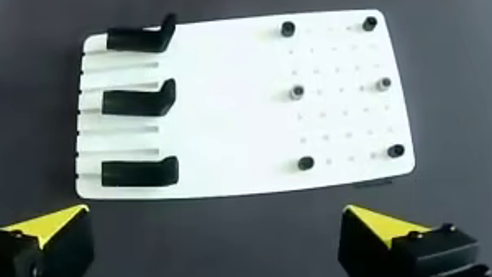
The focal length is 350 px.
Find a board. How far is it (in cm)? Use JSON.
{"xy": [248, 84], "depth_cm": 30.0}
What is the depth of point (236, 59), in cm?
30.9
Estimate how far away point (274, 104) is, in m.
0.293
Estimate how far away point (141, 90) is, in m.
0.306
